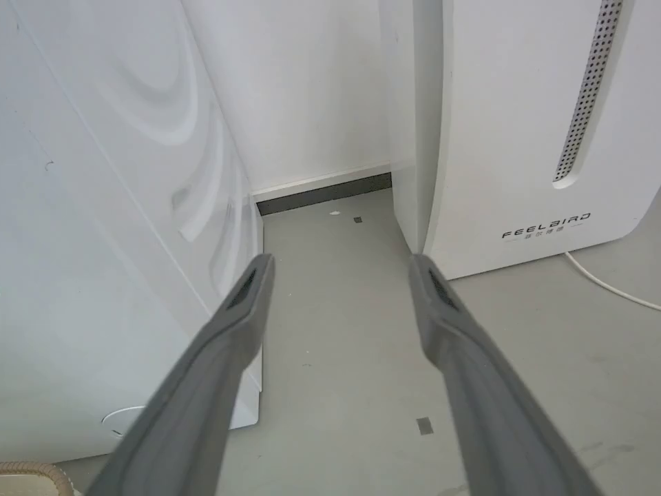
farthest of pixel [38, 64] and pixel [403, 428]: pixel [403, 428]
viewer distance to pixel [38, 191]: 19.8 cm
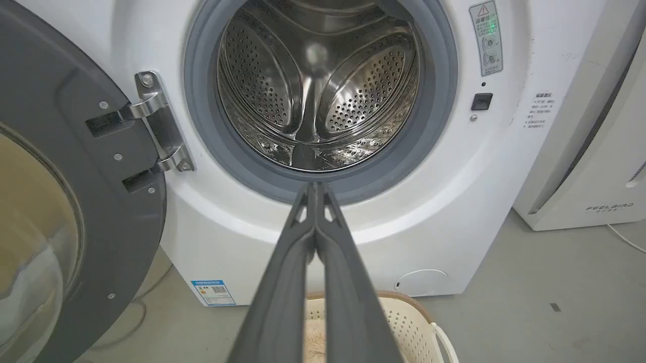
farthest of pixel [567, 302] and pixel [499, 180]: pixel [567, 302]
viewer distance to pixel [272, 179]: 40.9 cm
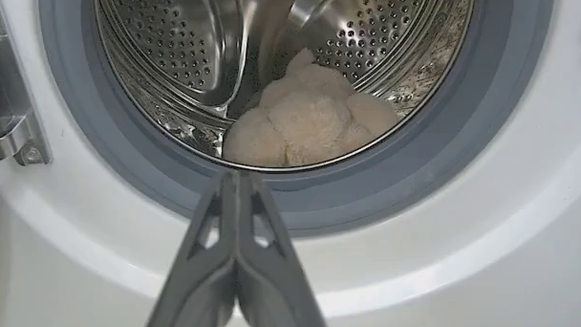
farthest of pixel [158, 14] and pixel [376, 289]: pixel [158, 14]
viewer distance to pixel [403, 258]: 42.2 cm
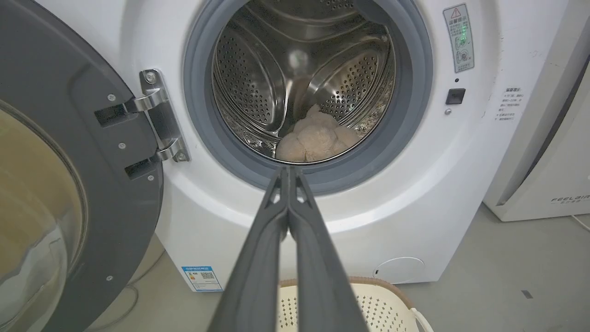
farthest of pixel [385, 230] and pixel [441, 55]: pixel [385, 230]
viewer distance to pixel [412, 96]: 30.6 cm
